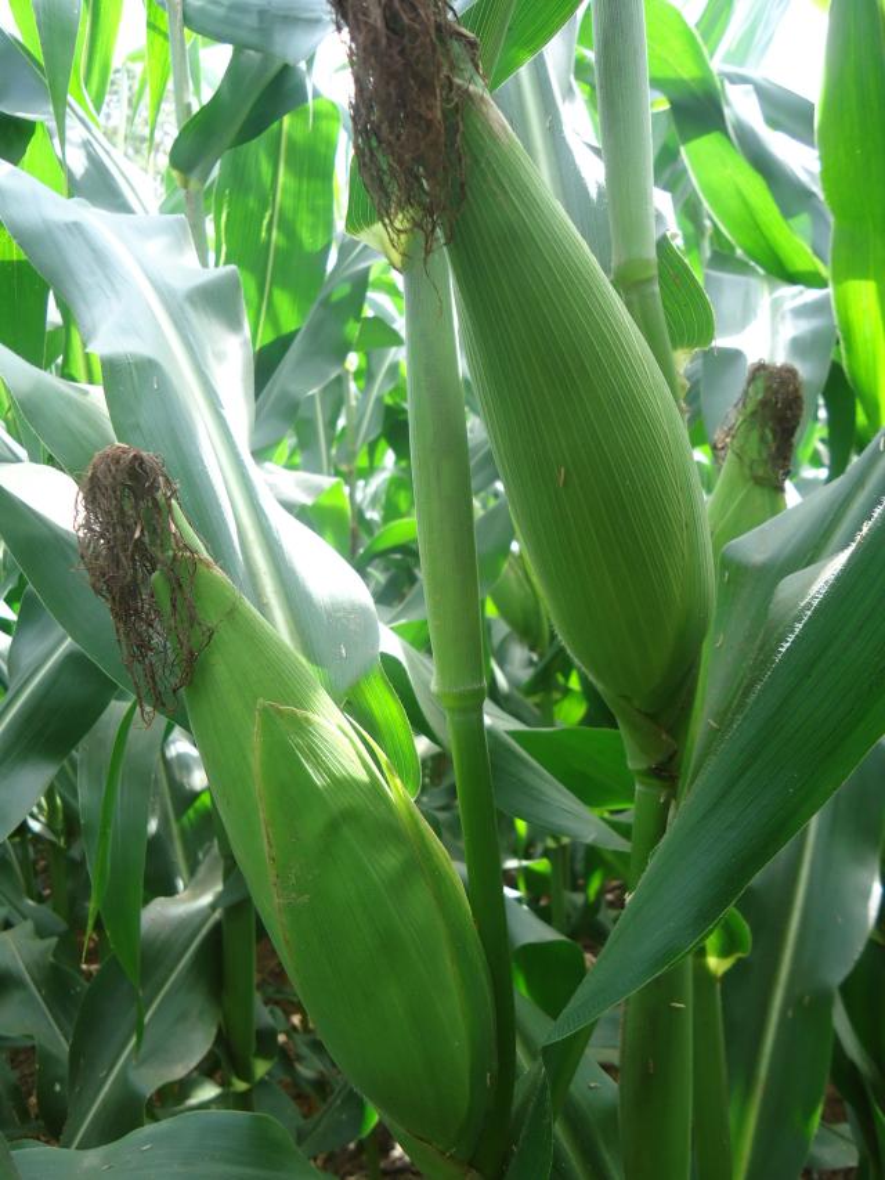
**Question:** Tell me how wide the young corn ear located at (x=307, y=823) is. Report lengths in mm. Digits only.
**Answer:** 61

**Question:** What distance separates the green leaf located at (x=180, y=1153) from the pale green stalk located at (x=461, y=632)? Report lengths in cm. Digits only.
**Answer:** 22.2

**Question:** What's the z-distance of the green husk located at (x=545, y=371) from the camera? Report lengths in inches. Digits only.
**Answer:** 21.2

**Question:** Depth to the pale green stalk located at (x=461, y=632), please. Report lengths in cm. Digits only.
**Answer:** 58.4

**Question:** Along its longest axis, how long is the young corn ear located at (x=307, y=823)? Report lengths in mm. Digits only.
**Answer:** 266

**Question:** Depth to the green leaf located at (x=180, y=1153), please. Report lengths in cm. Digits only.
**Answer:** 59.8

